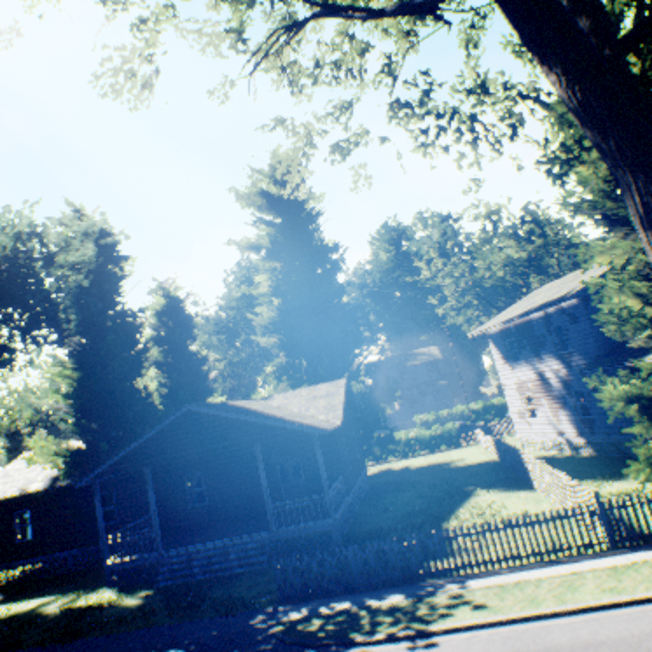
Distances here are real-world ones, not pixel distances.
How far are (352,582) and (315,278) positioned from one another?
85.5 feet

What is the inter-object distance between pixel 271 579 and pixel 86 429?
16.0m

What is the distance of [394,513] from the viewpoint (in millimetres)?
27082

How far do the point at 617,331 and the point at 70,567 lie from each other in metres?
28.0

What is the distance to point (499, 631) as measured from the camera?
1281 cm

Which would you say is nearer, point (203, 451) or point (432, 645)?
point (432, 645)

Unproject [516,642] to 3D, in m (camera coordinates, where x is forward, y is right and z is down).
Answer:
(12.18, 3.80, 6.35)

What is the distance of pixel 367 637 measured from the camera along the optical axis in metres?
13.6

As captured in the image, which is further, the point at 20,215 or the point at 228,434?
the point at 20,215

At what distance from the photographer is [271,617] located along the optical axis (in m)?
16.2

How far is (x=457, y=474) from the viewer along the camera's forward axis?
34.0 m

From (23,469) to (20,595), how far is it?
8113 mm

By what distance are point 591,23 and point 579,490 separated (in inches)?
628

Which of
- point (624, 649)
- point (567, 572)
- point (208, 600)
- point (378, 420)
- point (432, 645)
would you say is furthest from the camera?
point (378, 420)

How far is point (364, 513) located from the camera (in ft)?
93.8

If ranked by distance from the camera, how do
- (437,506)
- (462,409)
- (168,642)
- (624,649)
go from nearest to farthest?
(624,649) → (168,642) → (437,506) → (462,409)

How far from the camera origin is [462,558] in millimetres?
16746

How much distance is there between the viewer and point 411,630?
13501mm

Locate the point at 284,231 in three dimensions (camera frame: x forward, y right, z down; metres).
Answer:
(41.58, -3.30, -7.21)

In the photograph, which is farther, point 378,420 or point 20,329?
point 378,420

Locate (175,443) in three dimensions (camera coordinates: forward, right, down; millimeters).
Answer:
(24197, -6562, 4969)

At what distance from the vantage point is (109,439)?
106 ft

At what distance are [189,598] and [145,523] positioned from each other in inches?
404
